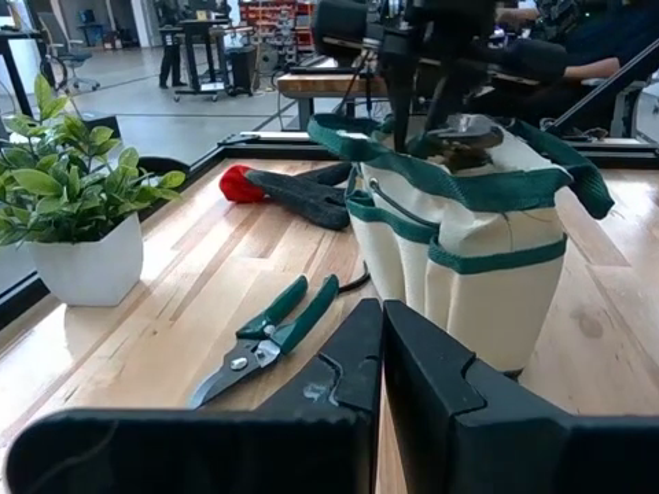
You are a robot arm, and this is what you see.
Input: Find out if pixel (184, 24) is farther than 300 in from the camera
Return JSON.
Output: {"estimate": false}
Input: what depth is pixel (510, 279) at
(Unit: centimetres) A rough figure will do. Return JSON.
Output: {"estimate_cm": 22}
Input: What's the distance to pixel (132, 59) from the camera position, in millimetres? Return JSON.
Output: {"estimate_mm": 4617}
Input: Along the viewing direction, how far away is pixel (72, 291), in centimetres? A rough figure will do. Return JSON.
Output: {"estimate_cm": 38}
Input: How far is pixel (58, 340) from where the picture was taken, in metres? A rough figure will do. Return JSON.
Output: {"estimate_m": 0.36}
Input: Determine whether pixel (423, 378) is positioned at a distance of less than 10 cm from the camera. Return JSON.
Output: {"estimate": true}
